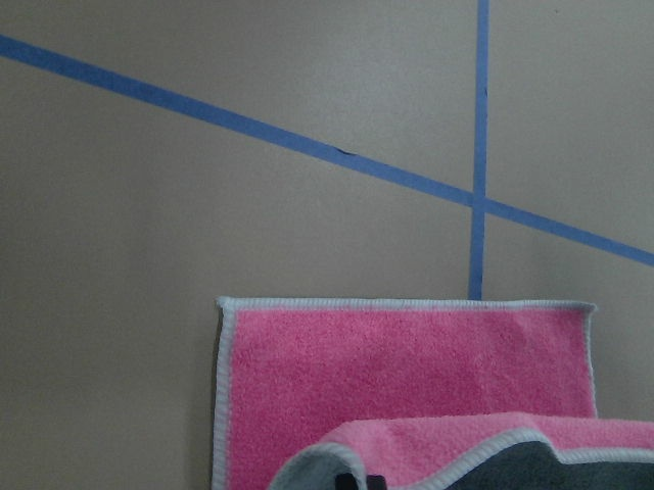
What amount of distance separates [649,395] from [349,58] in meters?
0.309

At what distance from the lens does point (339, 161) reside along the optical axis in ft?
0.889

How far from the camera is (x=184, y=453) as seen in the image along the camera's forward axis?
8.25 inches

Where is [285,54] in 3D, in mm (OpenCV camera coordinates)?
(-24, -110, 272)

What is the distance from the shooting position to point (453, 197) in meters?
0.298

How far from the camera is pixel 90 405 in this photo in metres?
0.199

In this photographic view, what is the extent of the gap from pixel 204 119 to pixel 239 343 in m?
0.115

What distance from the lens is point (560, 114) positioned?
1.168 ft

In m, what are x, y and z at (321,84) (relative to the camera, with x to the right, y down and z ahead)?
(-0.003, -0.095, 0.277)

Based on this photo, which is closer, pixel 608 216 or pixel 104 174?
pixel 104 174

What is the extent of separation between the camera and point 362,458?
17.7 centimetres

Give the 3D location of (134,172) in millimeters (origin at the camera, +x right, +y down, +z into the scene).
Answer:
(-92, -36, 226)

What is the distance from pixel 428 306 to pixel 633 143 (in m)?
0.253

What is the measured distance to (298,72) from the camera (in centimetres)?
27.3

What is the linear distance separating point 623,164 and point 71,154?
1.267 ft

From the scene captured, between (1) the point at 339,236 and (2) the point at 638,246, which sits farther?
(2) the point at 638,246

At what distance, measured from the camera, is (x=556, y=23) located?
0.377m

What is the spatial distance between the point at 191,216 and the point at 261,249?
0.123 ft

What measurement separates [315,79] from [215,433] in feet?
0.648

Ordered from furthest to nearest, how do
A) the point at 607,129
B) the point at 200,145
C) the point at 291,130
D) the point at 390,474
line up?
the point at 607,129, the point at 291,130, the point at 200,145, the point at 390,474

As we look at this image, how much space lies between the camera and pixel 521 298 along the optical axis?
0.302 m

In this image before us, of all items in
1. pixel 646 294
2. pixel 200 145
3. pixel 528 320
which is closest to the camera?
pixel 200 145

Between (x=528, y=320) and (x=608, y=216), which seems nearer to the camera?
(x=528, y=320)
